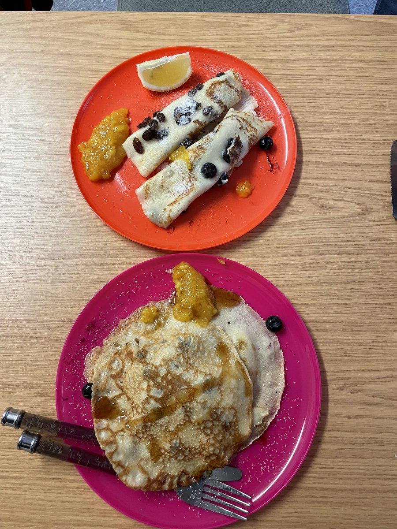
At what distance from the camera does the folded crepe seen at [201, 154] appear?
approx. 573mm
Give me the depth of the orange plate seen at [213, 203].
approx. 578mm
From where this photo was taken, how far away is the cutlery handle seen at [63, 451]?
approx. 484mm
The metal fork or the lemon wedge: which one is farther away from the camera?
the lemon wedge
